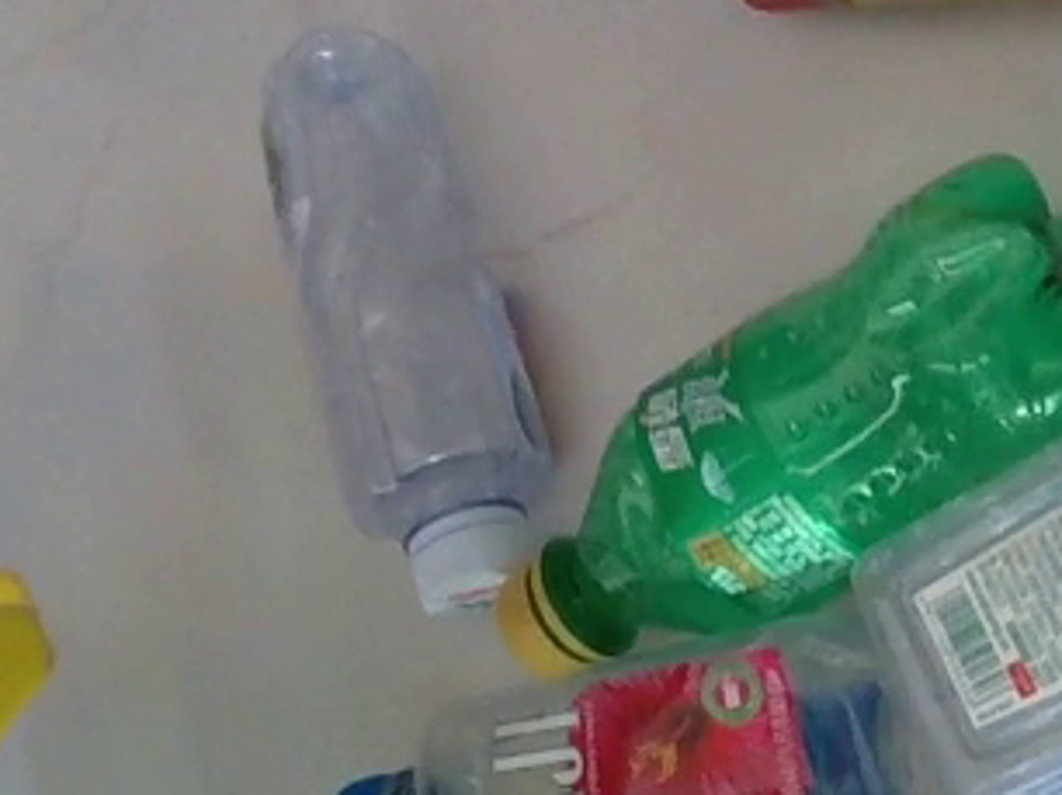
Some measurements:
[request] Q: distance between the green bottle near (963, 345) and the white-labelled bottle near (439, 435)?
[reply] 0.143 m
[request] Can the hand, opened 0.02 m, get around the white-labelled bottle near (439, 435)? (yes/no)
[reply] No
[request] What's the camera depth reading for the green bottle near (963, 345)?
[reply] 0.258 m
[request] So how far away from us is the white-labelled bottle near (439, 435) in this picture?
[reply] 0.345 m
